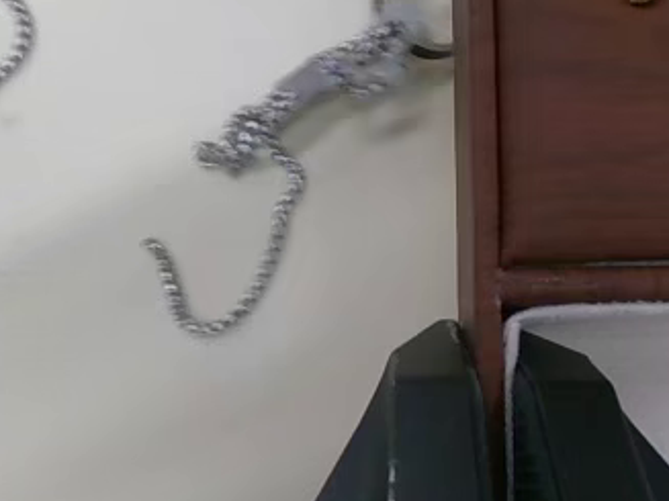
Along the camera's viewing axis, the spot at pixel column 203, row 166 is 15 cm out.
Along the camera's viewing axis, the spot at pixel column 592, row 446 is 7 cm out.
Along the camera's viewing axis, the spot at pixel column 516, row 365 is 8 cm out.
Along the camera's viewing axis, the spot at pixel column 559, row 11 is 9 cm out.
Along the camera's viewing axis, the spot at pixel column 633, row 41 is 9 cm out.
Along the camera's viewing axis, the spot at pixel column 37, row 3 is 16 cm out.
